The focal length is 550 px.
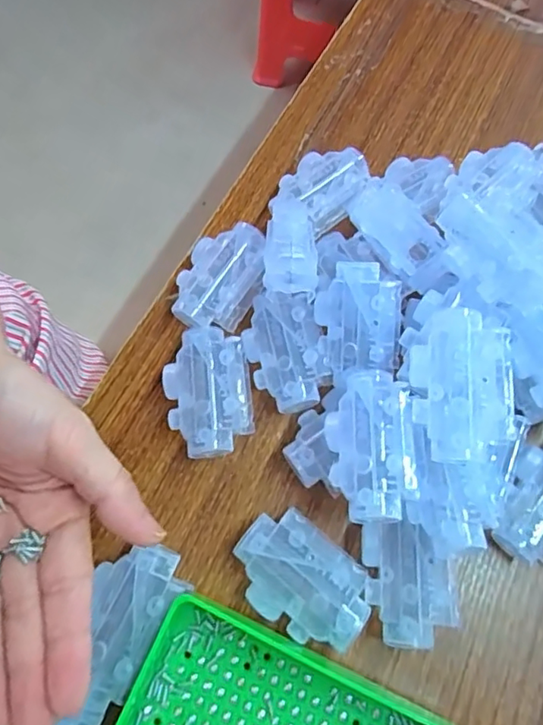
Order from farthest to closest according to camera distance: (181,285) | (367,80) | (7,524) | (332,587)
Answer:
(367,80), (181,285), (332,587), (7,524)

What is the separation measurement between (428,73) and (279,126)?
0.411 ft

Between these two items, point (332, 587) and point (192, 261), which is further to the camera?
point (192, 261)

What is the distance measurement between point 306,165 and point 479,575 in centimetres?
26.2

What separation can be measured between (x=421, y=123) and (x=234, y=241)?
17.3 centimetres

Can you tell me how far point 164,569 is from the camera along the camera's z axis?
0.290 m

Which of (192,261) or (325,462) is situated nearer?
(325,462)

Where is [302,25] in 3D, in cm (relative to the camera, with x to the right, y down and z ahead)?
(6.7, -69.6, 103.5)

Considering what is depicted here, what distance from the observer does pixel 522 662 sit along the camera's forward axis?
0.949ft

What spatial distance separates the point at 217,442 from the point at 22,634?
0.371ft

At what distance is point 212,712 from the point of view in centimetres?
28.2

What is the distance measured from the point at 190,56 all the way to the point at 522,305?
4.330ft

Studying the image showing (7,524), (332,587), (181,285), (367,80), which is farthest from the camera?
(367,80)

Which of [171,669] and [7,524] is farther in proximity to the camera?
[171,669]

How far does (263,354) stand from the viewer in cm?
31.8

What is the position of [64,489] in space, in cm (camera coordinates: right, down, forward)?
(-8.8, 5.1, 25.7)

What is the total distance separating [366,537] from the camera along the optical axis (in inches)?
11.67

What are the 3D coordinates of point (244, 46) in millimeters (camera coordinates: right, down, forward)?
(-57, -742, 1192)

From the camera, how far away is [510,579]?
0.299m

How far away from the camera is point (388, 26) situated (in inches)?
15.84

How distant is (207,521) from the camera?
31.5cm

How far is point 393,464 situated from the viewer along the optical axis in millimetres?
256

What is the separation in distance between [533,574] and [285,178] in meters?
0.272
